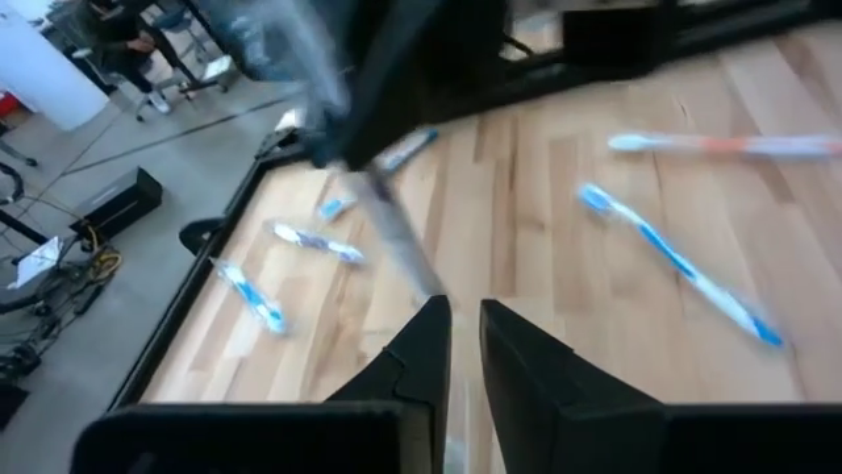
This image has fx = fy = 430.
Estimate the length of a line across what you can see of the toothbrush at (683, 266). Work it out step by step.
True span ≈ 18.2 cm
Opposite edges: (582, 187), (782, 344)
Span in the image = sqrt((782 - 582)^2 + (344 - 187)^2) = 254 px
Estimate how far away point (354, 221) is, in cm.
51.4
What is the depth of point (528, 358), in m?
0.073
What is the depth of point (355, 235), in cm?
49.8
